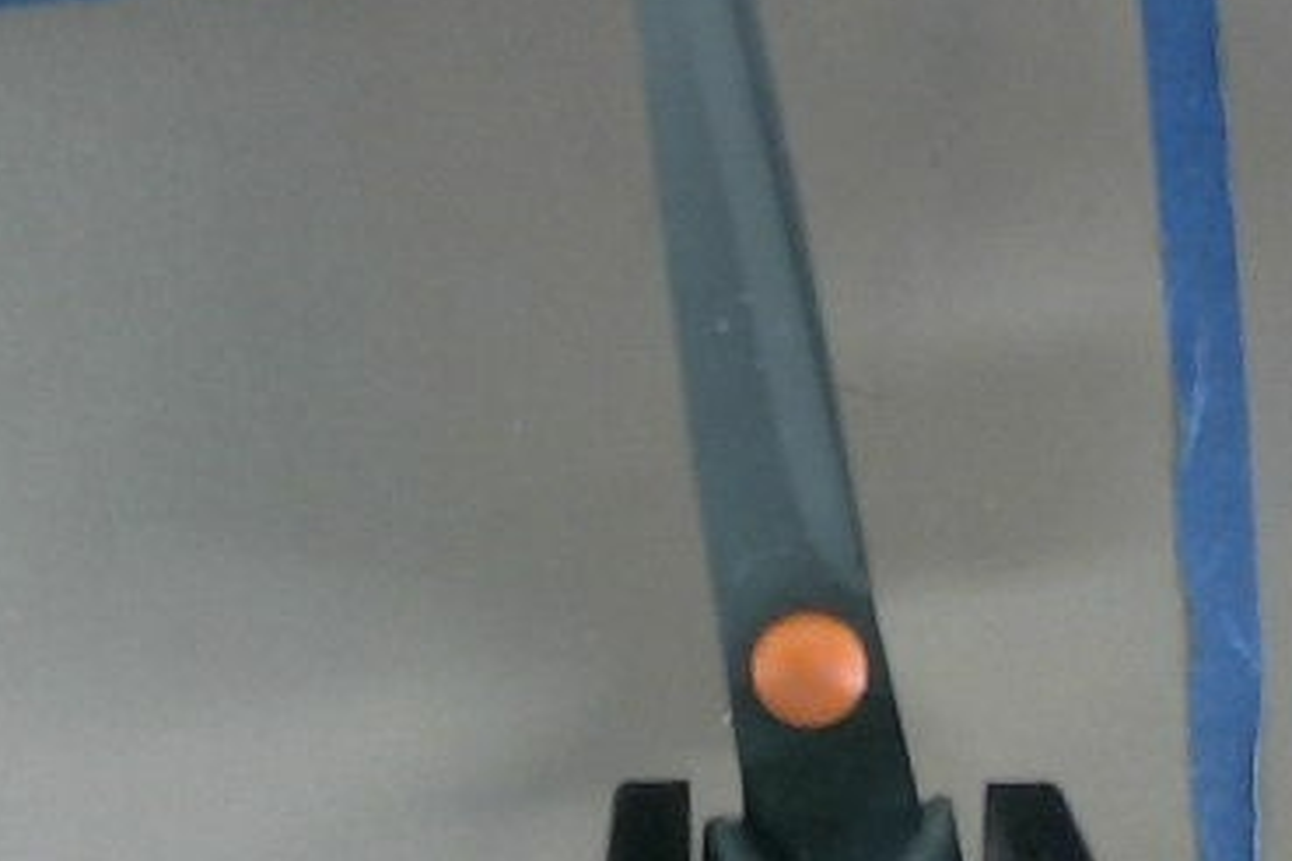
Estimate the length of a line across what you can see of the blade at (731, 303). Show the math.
Real size ≈ 1.2 cm
Edges: (676, 315), (810, 288)
Size in the image = √((810 - 676)² + (315 - 288)²) = 137 px
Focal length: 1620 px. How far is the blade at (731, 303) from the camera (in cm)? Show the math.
Depth = focal length × real size / size in the image = 1620 × 1.2 / 137 = 14.2 cm
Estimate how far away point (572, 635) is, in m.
0.235
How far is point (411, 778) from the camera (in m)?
0.241
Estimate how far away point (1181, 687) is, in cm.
23.2
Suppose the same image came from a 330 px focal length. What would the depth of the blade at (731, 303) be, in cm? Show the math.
Depth = focal length × real size / size in the image = 330 × 1.2 / 137 = 2.9 cm
